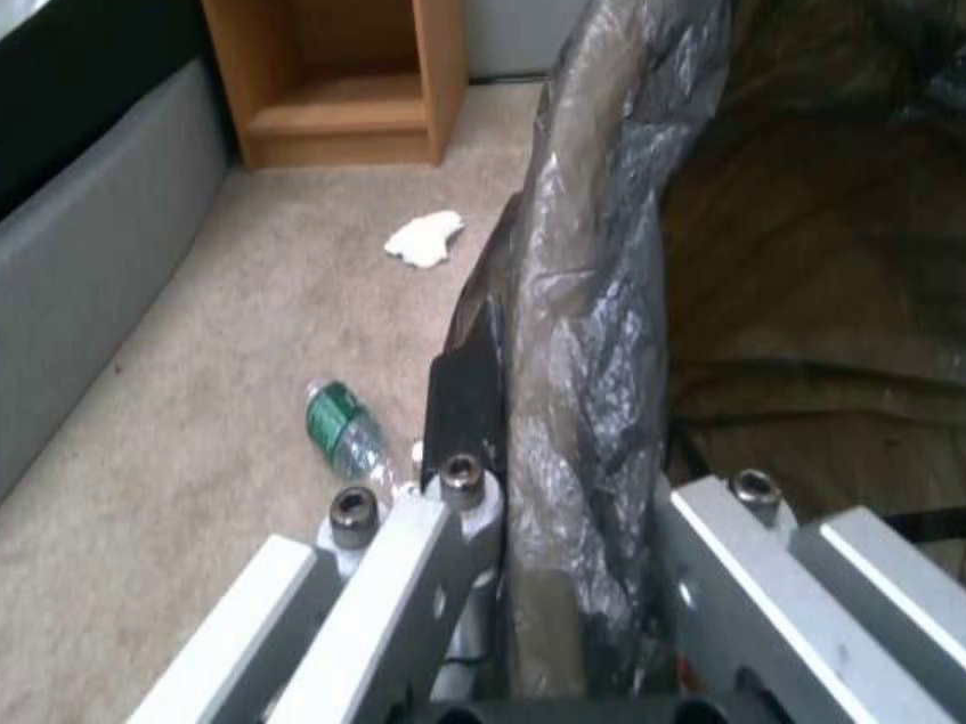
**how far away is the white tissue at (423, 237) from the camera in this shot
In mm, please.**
867 mm

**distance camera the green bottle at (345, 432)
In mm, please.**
570 mm

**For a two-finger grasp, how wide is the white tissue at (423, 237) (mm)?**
114 mm

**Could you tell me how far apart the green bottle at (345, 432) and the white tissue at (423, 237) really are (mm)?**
353 mm

